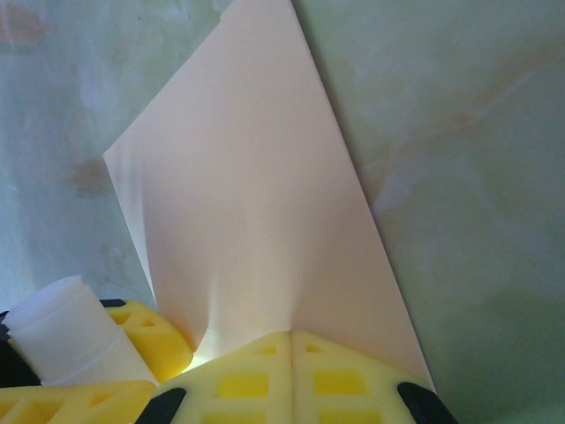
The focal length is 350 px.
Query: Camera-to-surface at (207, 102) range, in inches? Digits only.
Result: 3.7
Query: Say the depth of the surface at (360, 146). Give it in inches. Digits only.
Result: 2.7
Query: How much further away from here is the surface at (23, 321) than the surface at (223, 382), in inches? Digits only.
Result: 0.9
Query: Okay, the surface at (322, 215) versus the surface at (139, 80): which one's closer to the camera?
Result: surface at (322, 215)
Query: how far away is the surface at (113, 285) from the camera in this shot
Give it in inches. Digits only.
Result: 6.8
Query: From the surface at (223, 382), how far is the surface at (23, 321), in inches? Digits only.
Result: 2.5
